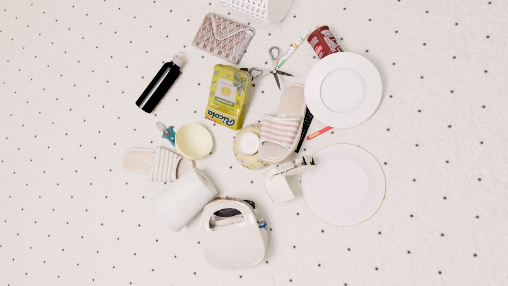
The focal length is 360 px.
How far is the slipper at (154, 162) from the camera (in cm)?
118.8
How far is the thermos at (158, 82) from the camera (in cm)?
121.2
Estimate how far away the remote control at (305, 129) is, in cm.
106.7
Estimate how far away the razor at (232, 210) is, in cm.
108.7
